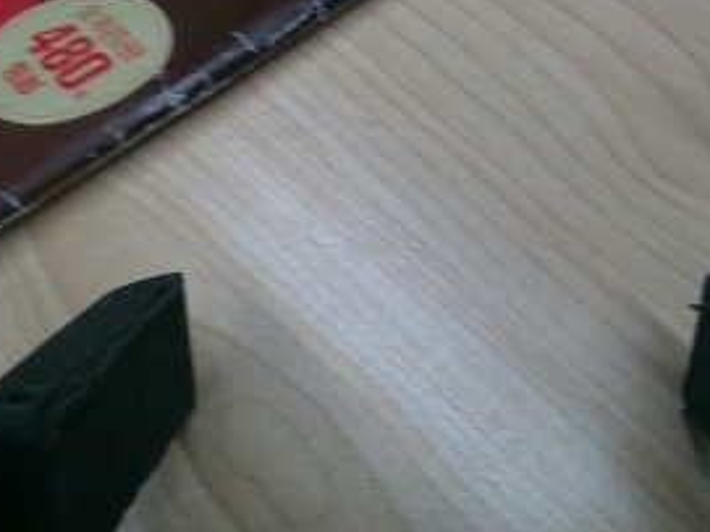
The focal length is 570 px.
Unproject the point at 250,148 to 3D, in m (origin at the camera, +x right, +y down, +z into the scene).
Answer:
(-0.023, -0.026, 0.126)

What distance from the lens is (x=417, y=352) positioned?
0.103 m

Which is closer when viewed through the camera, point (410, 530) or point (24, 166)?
point (410, 530)

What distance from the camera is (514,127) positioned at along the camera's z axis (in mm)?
123

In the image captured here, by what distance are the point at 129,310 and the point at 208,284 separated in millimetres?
41

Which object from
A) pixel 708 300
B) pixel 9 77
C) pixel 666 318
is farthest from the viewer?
pixel 9 77

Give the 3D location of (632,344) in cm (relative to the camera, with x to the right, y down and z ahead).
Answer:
(5.1, 1.4, 10.1)

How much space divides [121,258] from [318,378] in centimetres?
4.8

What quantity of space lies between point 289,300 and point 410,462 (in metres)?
0.037

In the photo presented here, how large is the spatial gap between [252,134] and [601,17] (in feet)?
0.296

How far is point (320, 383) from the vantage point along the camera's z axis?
0.333 feet

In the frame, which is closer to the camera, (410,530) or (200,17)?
(410,530)

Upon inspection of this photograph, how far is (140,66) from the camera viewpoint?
0.413ft

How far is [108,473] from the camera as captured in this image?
6.2 cm

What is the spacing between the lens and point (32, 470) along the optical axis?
0.053 meters

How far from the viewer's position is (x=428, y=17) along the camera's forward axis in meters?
0.140

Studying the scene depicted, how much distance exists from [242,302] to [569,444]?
64 millimetres

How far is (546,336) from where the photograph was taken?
0.335ft

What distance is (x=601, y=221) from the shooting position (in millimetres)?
112

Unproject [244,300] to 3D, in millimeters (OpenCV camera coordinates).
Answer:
(-21, 6, 110)

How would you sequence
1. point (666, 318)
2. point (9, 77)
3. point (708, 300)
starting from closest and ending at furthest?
point (708, 300)
point (666, 318)
point (9, 77)

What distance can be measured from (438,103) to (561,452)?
0.078 metres
